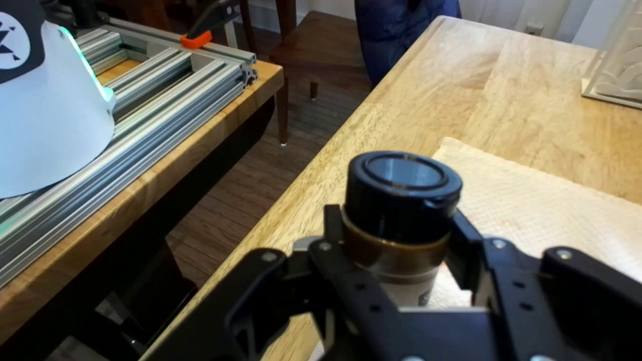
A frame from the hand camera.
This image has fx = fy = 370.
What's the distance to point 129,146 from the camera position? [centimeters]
33.2
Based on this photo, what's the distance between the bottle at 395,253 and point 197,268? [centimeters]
124.5
